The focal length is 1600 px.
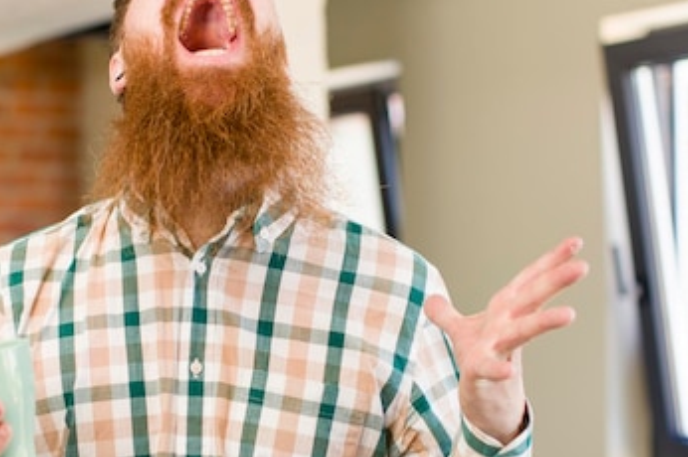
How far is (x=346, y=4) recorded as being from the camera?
3.91 metres

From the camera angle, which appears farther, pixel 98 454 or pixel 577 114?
pixel 577 114

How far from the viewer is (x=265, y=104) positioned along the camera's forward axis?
1534 millimetres

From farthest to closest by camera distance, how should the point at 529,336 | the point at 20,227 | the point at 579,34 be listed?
the point at 20,227, the point at 579,34, the point at 529,336

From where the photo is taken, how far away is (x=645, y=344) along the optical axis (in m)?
3.46

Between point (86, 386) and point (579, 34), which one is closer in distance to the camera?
point (86, 386)

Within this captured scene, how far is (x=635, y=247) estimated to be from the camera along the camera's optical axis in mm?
3460

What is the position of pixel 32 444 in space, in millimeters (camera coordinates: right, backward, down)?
(-245, -1246, 170)

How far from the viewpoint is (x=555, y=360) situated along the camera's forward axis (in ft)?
11.3

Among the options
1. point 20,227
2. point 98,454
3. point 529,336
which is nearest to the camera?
point 529,336

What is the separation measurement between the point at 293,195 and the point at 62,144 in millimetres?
4998

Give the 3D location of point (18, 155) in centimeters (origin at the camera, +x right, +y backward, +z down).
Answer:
(-129, -629, -29)

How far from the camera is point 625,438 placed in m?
3.42

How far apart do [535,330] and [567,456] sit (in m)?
2.29

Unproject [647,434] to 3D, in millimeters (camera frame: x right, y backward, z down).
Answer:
(650, -3483, 443)

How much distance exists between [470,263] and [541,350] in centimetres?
27

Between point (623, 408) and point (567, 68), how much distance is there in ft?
2.39

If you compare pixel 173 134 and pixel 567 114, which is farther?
pixel 567 114

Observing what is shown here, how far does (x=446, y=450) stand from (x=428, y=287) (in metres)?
0.17

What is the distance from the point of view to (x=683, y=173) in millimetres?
3499

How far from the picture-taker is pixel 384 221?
14.1ft

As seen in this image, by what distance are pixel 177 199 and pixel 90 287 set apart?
0.38 ft

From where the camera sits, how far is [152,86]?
5.05 ft
